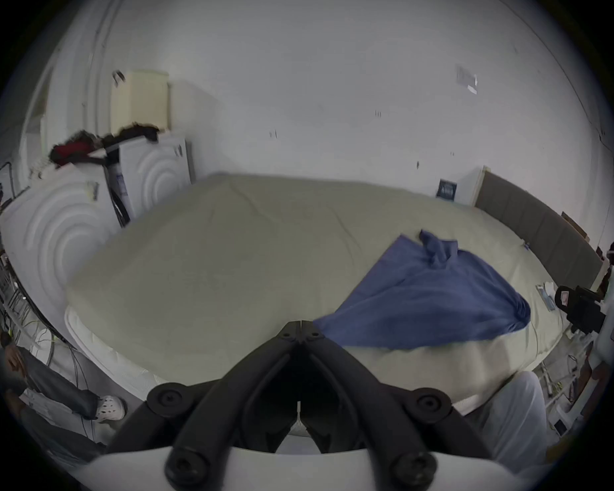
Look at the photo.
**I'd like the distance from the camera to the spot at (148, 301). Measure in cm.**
Close to 29.2 cm.

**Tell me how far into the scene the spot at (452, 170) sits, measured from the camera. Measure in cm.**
It's 105.3 cm away.

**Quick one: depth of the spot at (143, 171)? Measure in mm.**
Its depth is about 659 mm.

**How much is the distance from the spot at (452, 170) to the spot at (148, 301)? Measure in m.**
That's roughly 1.737 m.

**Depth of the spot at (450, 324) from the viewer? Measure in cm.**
Estimated at 28.4 cm.

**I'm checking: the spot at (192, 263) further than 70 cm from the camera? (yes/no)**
no

